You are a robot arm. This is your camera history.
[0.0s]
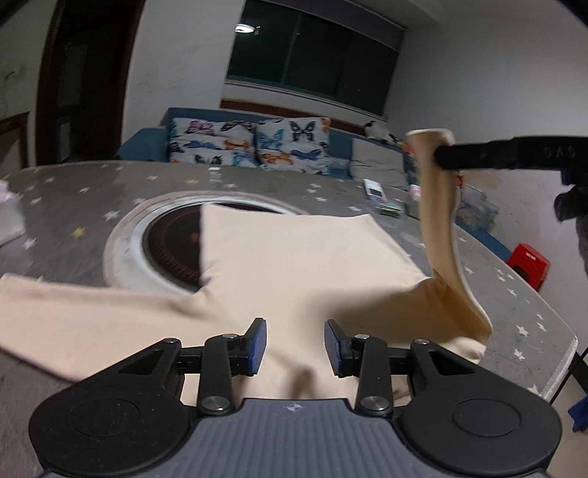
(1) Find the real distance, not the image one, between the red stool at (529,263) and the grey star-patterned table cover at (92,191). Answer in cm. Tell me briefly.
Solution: Roughly 215.8 centimeters in a straight line.
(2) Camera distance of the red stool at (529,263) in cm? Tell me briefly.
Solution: About 134.5 centimeters.
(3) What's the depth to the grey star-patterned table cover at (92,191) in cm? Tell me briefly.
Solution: Around 36.4 centimeters.
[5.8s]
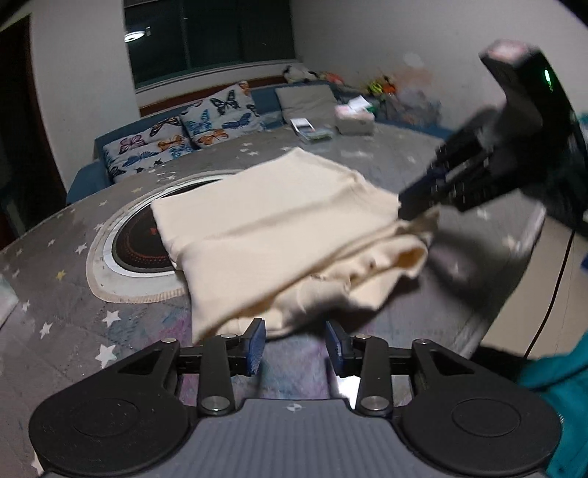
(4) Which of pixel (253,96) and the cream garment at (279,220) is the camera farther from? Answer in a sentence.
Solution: It's pixel (253,96).
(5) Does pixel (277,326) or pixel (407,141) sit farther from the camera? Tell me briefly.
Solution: Pixel (407,141).
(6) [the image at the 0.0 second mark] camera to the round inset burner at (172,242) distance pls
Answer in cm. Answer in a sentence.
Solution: That's 30.4 centimeters.
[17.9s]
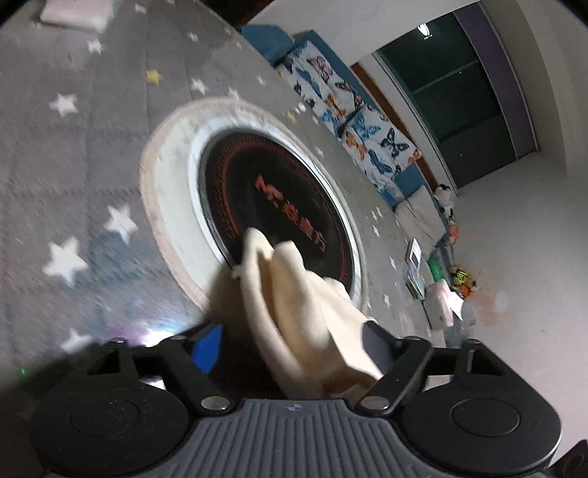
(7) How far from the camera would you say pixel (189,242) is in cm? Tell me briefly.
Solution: 17.6 centimeters.
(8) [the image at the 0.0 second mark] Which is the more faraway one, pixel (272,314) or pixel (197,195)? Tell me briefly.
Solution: Pixel (197,195), I'd say.
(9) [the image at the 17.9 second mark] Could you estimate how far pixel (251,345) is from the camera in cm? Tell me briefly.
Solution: Maybe 18.1 centimeters.
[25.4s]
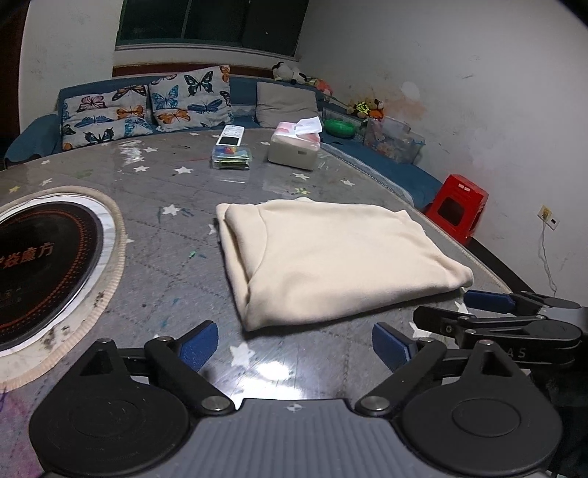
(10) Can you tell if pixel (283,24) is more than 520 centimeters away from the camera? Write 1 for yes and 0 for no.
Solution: 0
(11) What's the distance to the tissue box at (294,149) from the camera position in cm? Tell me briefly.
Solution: Looks like 45.5 centimeters.
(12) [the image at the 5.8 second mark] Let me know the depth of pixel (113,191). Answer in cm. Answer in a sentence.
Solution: That's 49.9 centimeters.
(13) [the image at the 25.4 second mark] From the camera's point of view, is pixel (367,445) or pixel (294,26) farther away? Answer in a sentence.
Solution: That's pixel (294,26).
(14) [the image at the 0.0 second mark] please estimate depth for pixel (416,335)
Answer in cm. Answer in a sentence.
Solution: It's about 23.9 centimeters away.
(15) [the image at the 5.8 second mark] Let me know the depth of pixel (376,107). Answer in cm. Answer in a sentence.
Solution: Its depth is about 210.2 centimeters.
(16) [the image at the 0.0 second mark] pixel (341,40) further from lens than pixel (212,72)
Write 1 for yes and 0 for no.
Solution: 1
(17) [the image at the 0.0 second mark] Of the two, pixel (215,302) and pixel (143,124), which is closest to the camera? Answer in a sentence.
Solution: The closer one is pixel (215,302).
